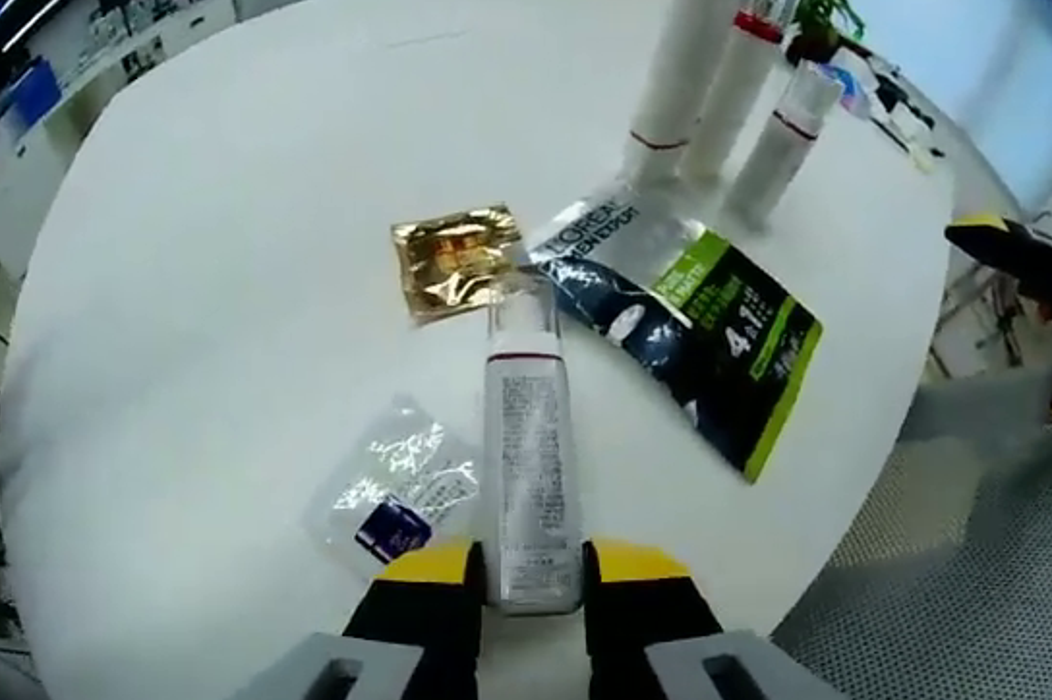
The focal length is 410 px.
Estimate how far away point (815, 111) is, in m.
0.147
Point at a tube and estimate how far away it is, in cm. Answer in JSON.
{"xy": [530, 513], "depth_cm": 11.1}
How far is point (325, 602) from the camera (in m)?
0.121
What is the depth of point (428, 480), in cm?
14.6
